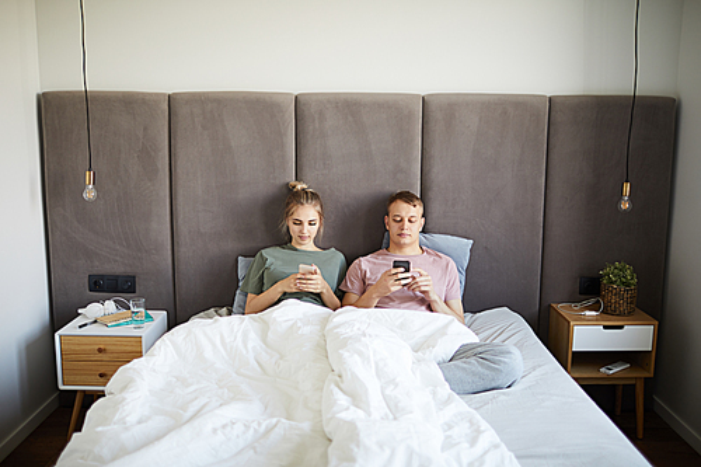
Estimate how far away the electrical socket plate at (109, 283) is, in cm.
227.1
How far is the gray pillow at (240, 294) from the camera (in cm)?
219.7
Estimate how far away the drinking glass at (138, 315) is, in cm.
209.2
